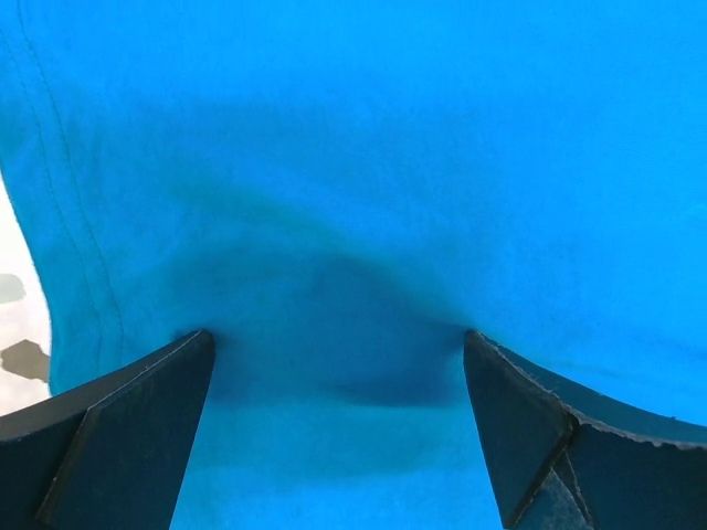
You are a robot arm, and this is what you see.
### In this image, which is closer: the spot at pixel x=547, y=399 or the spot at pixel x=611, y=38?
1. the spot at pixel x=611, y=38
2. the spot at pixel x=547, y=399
2

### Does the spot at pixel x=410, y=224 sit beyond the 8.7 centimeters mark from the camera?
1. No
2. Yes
2

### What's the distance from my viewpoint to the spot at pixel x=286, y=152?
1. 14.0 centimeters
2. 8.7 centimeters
1

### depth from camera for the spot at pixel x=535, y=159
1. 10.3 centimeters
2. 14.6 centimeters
2

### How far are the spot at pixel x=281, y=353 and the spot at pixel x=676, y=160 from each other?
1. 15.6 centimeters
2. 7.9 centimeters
1

